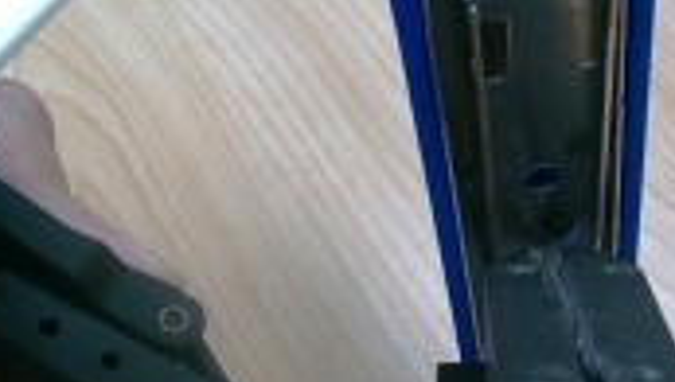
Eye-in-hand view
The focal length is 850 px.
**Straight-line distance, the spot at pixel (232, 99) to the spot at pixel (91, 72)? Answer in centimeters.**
4.9cm

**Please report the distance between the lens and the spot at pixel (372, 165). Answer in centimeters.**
23.3cm

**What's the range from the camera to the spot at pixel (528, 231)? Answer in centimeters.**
10.9cm

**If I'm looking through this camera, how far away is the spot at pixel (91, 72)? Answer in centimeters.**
28.0cm

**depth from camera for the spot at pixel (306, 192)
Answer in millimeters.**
233mm

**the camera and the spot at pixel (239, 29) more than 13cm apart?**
Yep

